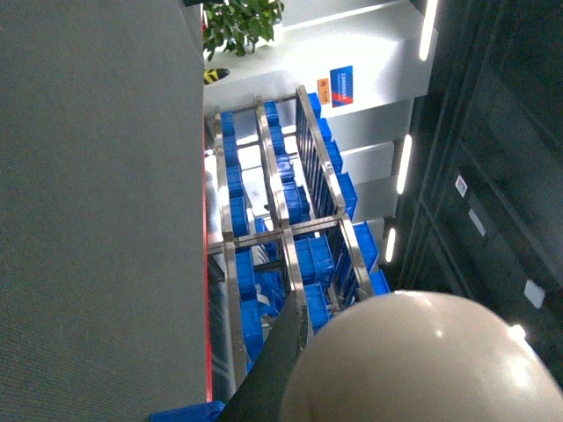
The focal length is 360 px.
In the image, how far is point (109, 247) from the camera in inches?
15.31

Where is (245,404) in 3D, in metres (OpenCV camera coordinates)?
(-0.009, 0.039, 0.073)

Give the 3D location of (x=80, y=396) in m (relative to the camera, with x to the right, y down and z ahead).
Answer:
(-0.177, 0.152, 0.293)

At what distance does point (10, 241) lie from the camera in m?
0.254

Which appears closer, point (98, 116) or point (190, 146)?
point (98, 116)

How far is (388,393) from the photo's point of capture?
0.209 feet

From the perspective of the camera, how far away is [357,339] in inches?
2.92

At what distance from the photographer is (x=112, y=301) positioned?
1.214 ft

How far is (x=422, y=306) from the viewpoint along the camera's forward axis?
7.7 cm

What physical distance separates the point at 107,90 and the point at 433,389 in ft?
1.724

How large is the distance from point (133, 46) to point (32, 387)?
1.807ft

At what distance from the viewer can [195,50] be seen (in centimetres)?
116.2

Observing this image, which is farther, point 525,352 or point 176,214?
point 176,214

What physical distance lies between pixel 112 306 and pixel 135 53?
1.478 ft

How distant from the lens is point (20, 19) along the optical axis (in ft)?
1.045

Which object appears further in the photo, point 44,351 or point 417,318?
point 44,351

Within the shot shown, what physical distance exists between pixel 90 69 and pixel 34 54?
105mm

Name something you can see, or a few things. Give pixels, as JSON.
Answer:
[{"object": "shiny steel shelf", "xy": [295, 232]}]
